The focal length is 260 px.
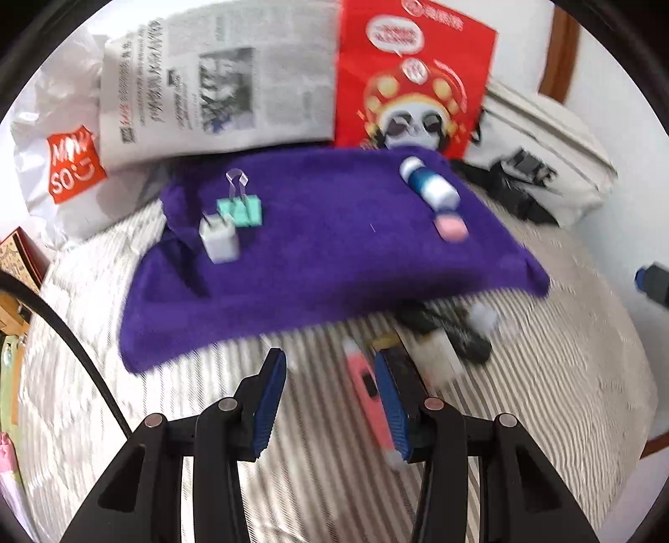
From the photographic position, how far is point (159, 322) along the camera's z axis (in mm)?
137

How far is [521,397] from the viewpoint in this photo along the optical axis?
0.496 feet

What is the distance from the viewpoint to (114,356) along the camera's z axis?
151mm

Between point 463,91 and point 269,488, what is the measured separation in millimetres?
472

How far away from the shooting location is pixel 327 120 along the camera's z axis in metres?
0.258

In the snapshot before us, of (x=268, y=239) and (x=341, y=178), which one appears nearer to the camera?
(x=268, y=239)

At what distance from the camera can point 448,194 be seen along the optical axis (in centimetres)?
24.7

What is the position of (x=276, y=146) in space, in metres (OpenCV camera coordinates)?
(-0.063, -0.171, 0.268)

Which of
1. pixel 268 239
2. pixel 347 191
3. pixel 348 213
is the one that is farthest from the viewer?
pixel 347 191

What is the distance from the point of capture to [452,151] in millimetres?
329

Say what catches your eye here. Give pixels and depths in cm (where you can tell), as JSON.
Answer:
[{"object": "blue-and-white bottle", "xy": [429, 186], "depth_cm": 25.8}, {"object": "white plastic bag", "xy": [59, 138]}, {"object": "white charger plug", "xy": [220, 241], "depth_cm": 19.2}, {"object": "pink utility knife", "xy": [370, 397], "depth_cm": 14.0}, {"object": "striped quilt", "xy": [544, 397]}, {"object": "pink rounded eraser", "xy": [450, 228], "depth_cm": 23.4}]

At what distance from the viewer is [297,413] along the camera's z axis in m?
0.145

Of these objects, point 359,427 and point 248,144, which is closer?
point 359,427

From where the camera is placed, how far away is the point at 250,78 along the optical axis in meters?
0.196

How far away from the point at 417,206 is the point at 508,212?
17.9 cm

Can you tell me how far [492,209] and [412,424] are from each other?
1.171ft

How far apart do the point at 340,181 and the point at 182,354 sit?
0.825 feet

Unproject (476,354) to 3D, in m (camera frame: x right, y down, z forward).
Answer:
(0.110, 0.048, 0.165)
